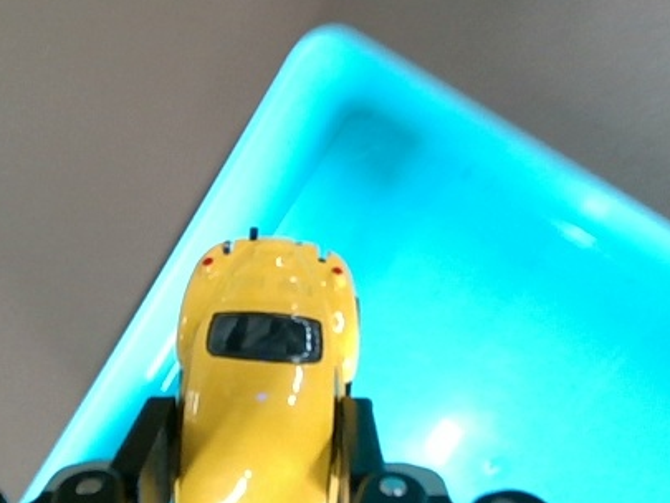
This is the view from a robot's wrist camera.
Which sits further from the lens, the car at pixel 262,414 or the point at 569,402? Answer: The point at 569,402 is deeper.
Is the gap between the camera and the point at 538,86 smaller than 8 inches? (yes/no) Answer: No.
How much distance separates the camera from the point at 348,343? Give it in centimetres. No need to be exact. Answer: Somewhere near 16 centimetres.
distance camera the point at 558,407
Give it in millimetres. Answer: Maybe 301 millimetres.
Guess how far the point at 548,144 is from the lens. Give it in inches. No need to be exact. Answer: It's roughly 12 inches from the lens.
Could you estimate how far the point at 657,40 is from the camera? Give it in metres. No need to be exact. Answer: Its depth is about 0.28 metres.
